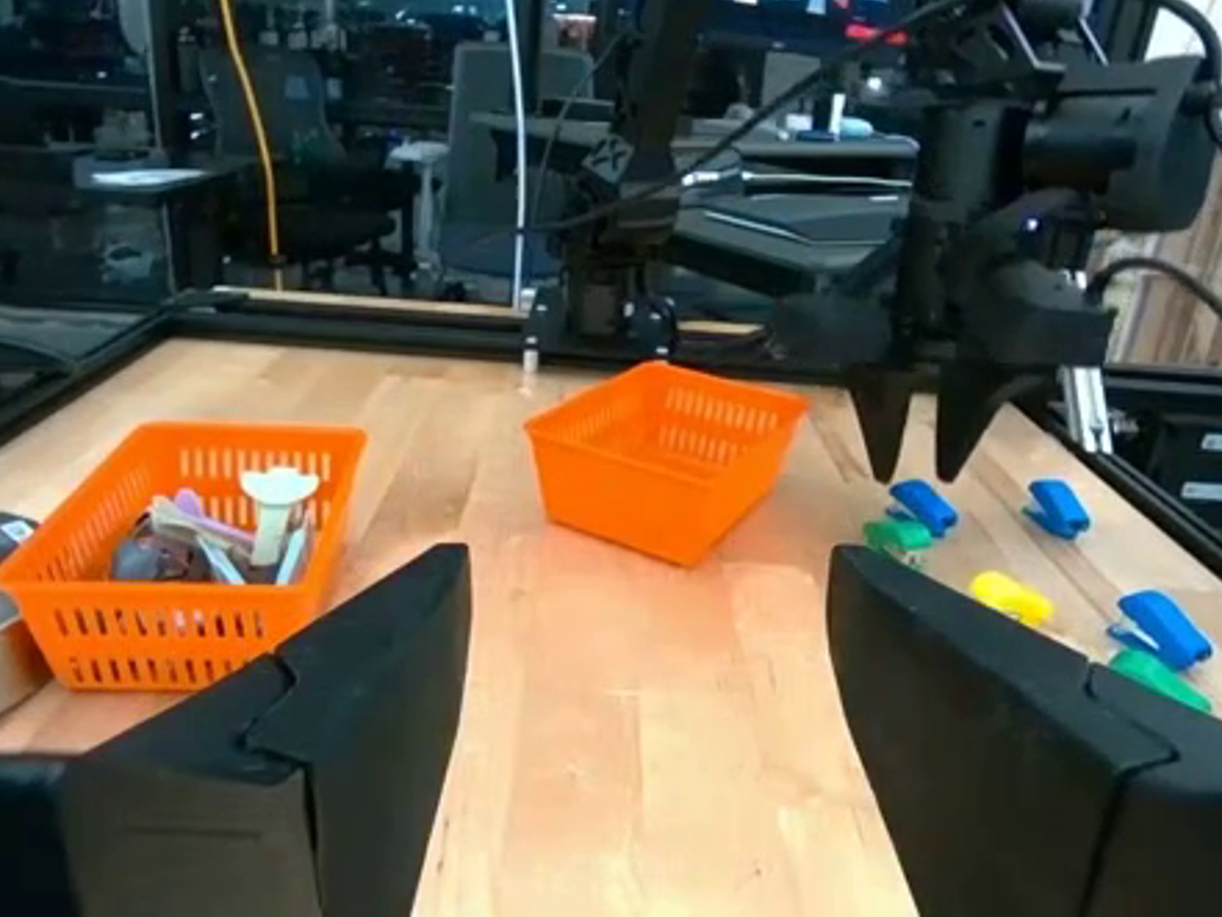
> How broad is the small orange basket at column 131, row 635?
[A] 26 centimetres [B] 12 centimetres
B
> what depth is the small orange basket at column 131, row 635 at
[A] 50 centimetres [B] 33 centimetres
B
